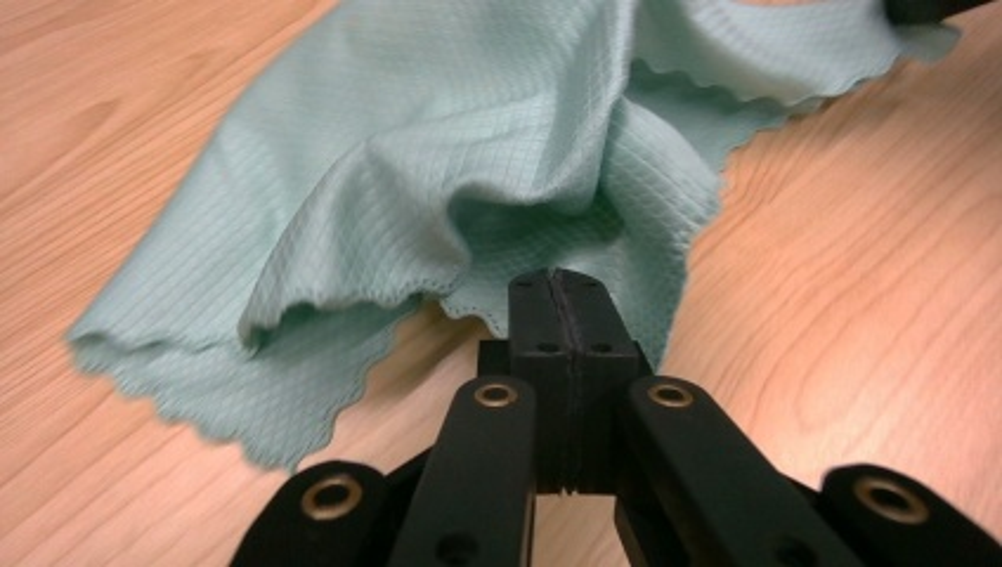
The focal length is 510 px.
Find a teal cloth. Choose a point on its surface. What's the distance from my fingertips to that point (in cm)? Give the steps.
Where the fingertips would meet: pixel (545, 318), depth ≈ 11.4 cm
Teal cloth: pixel (471, 142), depth ≈ 12.4 cm
Ahead = object depth - fingertip depth = 12.4 - 11.4 = 1.0 cm
Right of the fingertips ≈ -1.7 cm
Down from the fingertips ≈ -4.2 cm
Straight-line distance = √(ahead² + right² + down²) = √(1.0² + (-1.7)² + (-4.2)²) = 4.6 cm
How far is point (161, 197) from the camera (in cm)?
15.9
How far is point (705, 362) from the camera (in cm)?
13.3
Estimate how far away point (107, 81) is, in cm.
18.2
